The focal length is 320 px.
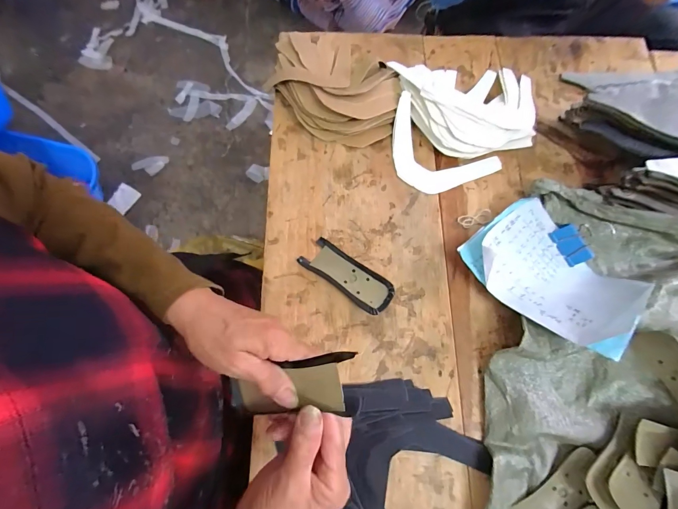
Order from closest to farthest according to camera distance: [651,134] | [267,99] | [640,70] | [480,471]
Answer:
[480,471] < [651,134] < [640,70] < [267,99]

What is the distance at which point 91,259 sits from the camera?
261 millimetres

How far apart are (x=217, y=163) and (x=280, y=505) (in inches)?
48.30

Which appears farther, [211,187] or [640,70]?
[211,187]

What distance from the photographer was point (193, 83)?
4.361ft

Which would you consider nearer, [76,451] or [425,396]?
[76,451]

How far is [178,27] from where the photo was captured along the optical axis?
1385mm

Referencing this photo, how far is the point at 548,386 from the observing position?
0.368 m

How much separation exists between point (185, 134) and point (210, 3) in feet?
2.391

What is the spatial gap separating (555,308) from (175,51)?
169.2cm

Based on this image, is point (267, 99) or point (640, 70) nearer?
point (640, 70)

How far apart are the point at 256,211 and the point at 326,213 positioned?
82.8 centimetres

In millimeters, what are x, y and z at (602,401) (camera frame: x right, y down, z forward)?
(300, 168, 361)

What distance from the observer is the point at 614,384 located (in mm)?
363

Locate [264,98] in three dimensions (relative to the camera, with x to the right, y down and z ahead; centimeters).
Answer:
(-31.5, -66.1, 134.6)

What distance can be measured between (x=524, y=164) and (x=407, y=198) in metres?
0.181

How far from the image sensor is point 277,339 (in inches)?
10.12

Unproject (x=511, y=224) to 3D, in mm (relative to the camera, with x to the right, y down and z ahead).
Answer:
(224, -39, 412)

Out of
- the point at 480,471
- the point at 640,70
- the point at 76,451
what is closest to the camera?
the point at 76,451

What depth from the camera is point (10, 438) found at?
0.145m

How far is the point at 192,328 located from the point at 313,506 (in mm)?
160

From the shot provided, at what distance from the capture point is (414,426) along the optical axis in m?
0.351

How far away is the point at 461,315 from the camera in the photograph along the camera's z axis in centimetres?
39.7
